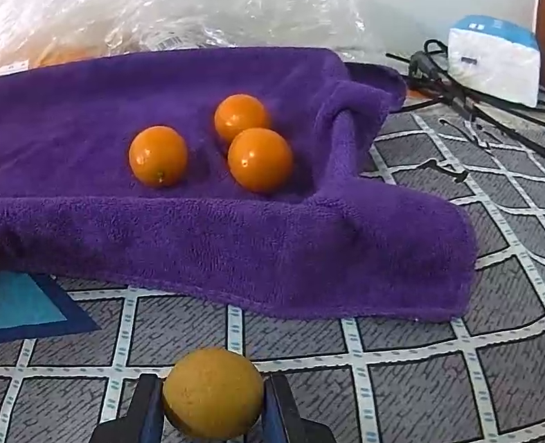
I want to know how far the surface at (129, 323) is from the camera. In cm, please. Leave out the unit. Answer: 15.5
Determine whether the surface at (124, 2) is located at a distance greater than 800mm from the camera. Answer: no
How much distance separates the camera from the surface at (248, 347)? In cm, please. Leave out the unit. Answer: 14.5
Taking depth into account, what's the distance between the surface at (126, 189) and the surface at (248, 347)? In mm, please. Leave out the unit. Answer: 116
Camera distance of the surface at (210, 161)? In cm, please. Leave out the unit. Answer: 22.6
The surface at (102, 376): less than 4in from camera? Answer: no
